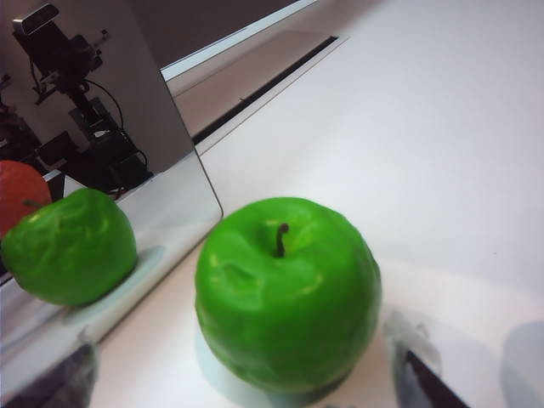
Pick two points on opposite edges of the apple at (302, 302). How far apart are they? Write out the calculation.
Physical size ≈ 7.5 cm
Endpoints: (195, 302), (380, 302)
Apparent size = 380 - 195 = 185 px
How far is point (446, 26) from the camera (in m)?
0.601
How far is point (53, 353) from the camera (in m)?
0.183
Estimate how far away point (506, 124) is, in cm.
35.1
